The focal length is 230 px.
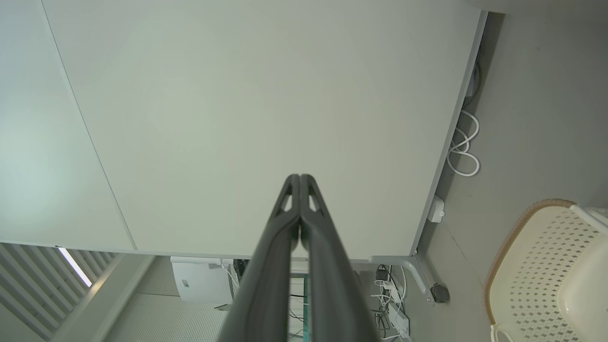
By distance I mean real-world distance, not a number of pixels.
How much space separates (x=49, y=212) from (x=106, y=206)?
27.8cm

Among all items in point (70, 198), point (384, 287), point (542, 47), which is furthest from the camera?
point (384, 287)

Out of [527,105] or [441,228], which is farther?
[441,228]

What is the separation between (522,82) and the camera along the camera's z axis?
532 mm

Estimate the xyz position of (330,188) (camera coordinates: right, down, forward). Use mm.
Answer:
(98, 67, 813)

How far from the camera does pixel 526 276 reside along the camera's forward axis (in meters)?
0.415

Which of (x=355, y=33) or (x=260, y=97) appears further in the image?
(x=260, y=97)

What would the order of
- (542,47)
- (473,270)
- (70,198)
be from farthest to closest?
(70,198)
(473,270)
(542,47)

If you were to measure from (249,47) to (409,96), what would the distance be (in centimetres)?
46.5

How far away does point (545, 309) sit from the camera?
41.3 centimetres

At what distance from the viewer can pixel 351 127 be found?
70.7 centimetres

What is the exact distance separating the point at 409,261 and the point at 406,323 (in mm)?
432

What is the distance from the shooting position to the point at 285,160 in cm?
76.5

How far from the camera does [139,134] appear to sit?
725 mm

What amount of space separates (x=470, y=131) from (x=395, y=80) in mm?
307

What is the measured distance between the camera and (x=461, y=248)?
754mm

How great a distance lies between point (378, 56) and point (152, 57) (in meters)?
0.614

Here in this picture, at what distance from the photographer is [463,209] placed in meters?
0.747

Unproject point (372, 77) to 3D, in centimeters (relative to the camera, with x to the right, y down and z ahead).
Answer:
(19.3, -25.4, 63.8)

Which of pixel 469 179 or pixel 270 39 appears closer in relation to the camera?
pixel 270 39

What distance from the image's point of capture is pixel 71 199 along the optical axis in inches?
33.46

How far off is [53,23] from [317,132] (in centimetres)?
78.3

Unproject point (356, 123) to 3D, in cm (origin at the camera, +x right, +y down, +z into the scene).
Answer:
(16.5, -14.0, 70.1)
